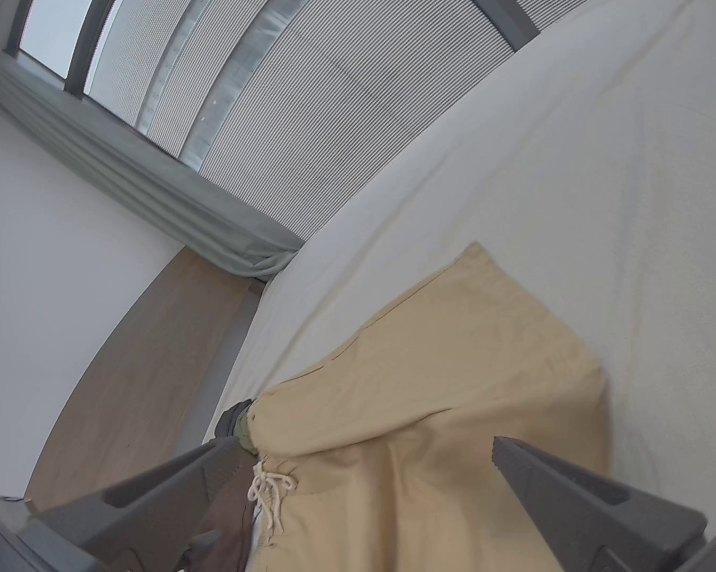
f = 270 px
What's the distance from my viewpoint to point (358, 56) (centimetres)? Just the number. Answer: 87.4
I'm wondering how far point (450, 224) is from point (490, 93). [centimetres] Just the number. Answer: 51.5
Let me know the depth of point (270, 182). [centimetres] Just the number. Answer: 119.2
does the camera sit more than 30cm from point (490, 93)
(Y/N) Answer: Y.
